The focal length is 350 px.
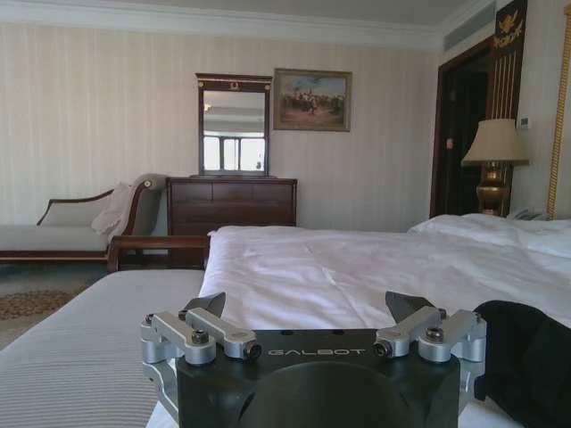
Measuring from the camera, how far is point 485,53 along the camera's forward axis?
303.9cm

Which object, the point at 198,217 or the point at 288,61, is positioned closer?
the point at 198,217

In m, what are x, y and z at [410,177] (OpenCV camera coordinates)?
(1.336, -0.448, 3.813)

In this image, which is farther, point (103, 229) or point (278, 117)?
point (278, 117)

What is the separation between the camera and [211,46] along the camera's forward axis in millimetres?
3439

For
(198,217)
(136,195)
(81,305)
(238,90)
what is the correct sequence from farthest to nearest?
(238,90) → (198,217) → (136,195) → (81,305)

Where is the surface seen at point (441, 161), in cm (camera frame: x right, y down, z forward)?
(161.6, -60.4, 369.6)

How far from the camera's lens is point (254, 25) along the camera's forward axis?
136.24 inches

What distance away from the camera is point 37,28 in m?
3.244

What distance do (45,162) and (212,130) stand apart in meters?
1.636

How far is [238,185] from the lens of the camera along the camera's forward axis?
3132 millimetres

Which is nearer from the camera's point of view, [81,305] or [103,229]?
[81,305]

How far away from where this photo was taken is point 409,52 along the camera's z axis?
12.037 ft

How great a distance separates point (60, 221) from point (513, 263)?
3603 millimetres

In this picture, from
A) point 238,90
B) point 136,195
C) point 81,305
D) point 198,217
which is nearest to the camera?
point 81,305

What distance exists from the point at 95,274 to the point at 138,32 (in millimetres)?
2307

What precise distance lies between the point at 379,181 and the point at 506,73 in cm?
147.3

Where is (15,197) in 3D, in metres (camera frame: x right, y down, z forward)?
(-2.633, -0.210, 3.375)

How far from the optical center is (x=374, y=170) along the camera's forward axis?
147.91 inches

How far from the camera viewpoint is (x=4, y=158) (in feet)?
10.927

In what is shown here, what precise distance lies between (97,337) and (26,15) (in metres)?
3.715

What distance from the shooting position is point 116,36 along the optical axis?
3327 millimetres

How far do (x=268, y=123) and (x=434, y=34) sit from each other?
200.6cm
